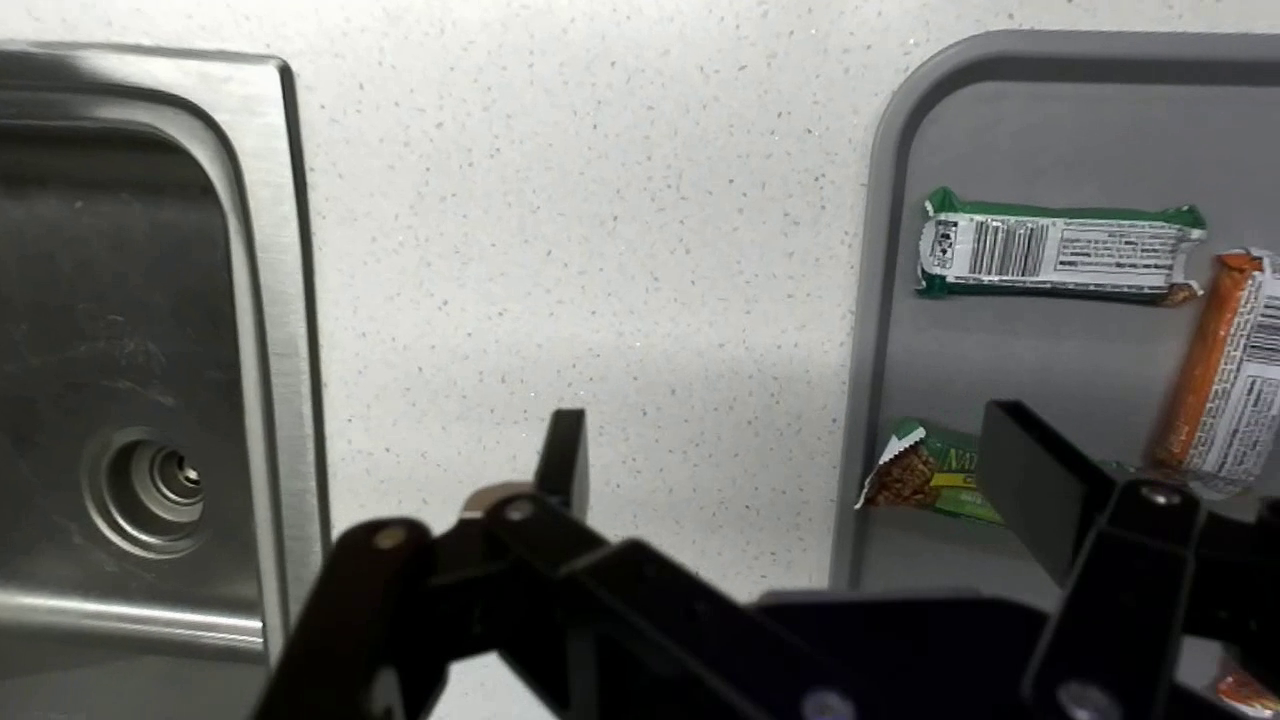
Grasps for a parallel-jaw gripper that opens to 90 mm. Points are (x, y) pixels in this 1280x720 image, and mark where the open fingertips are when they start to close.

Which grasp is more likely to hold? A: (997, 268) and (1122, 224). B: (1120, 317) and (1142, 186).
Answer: B

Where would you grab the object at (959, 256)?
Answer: [[1047, 306], [1070, 184]]

